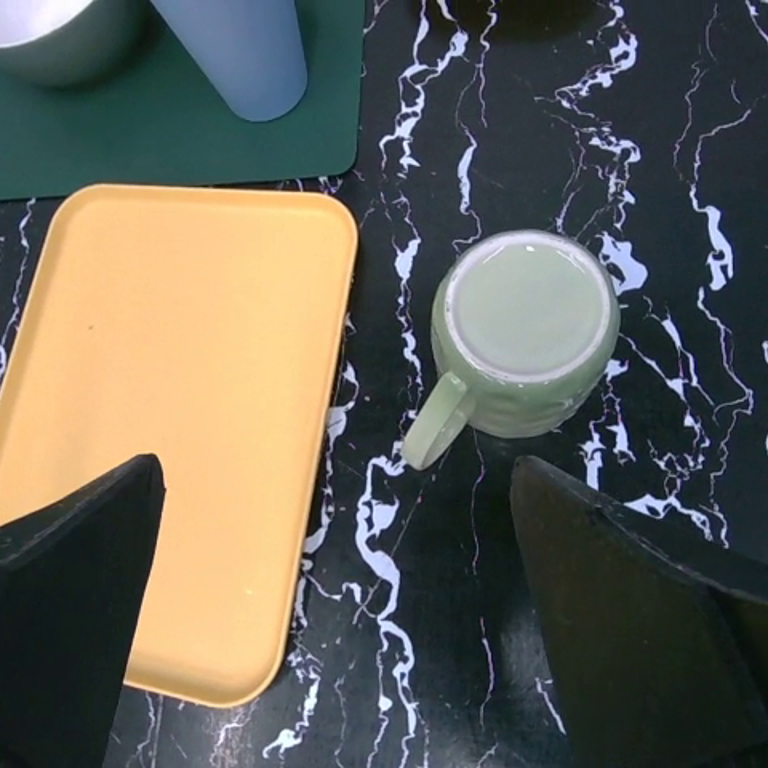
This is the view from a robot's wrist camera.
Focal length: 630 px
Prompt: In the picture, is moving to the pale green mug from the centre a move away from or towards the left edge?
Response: Away from

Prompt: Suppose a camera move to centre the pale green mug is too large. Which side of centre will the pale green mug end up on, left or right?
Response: Left

